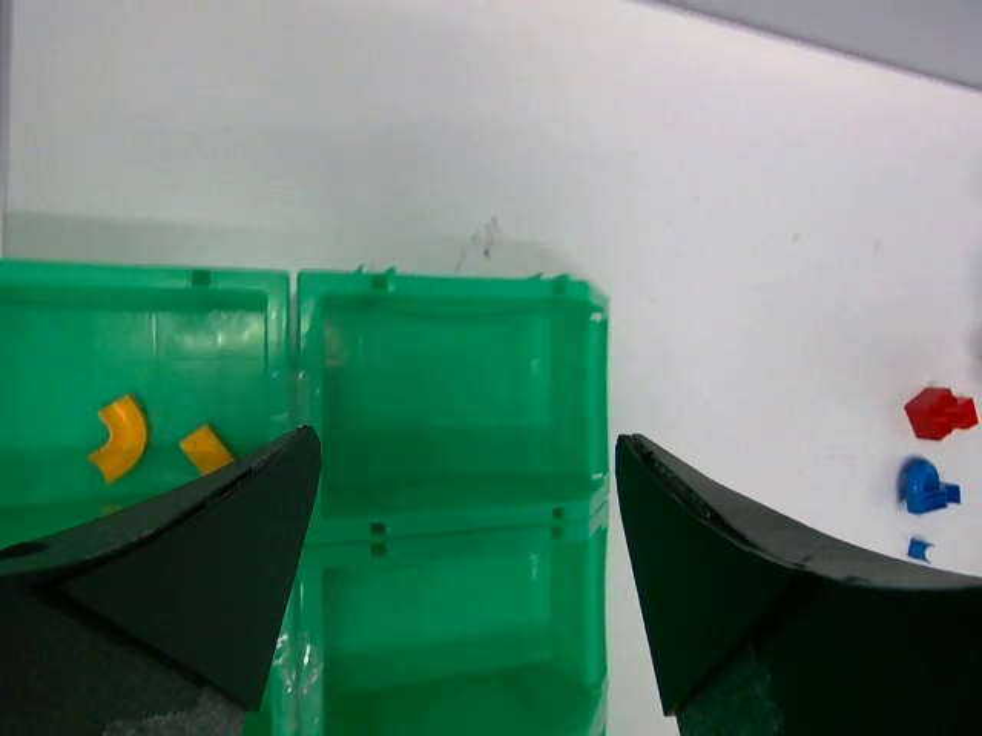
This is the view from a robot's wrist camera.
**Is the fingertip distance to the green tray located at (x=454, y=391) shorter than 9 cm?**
no

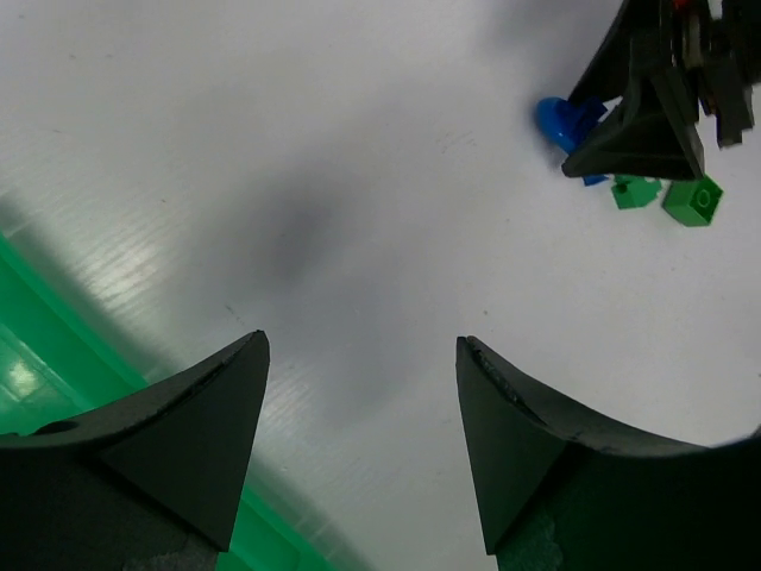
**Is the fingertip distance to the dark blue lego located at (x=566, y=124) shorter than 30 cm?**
yes

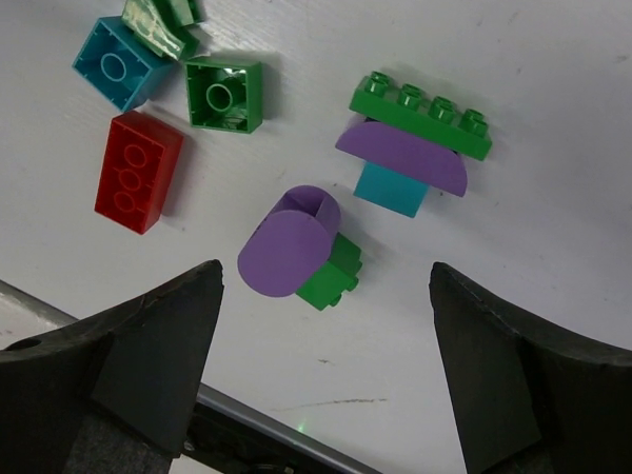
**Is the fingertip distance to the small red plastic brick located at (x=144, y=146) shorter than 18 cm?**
yes

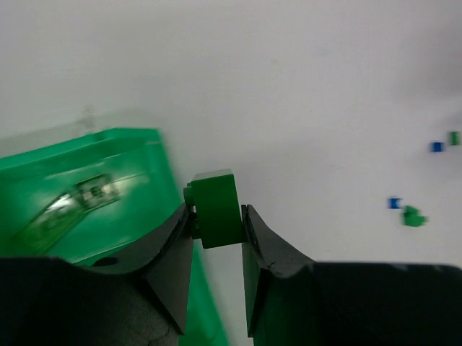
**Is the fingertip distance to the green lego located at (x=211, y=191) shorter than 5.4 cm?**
yes

